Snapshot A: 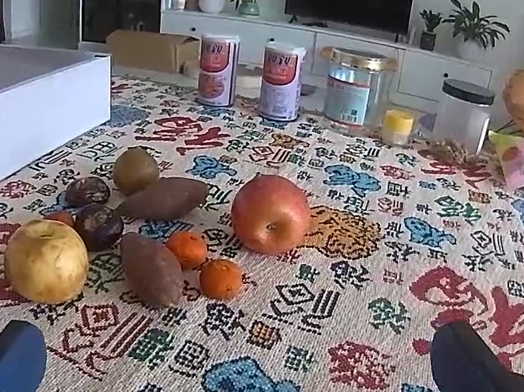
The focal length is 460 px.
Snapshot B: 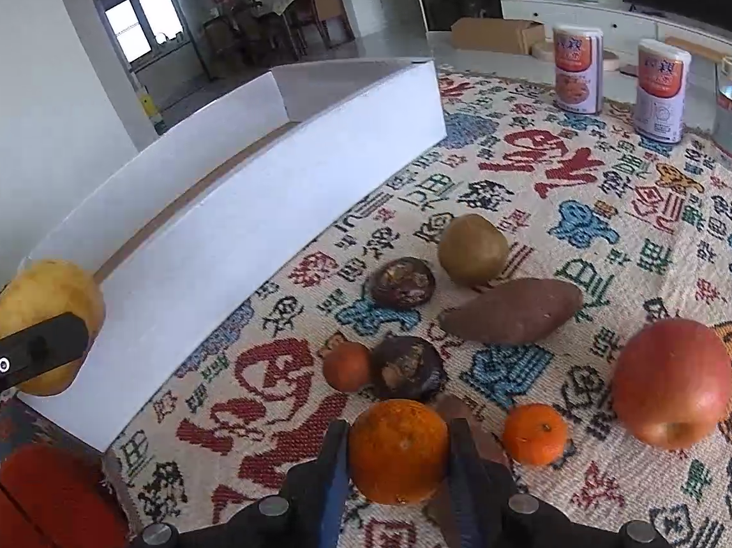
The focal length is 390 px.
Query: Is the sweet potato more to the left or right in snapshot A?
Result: Left.
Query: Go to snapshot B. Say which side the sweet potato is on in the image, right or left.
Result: Right.
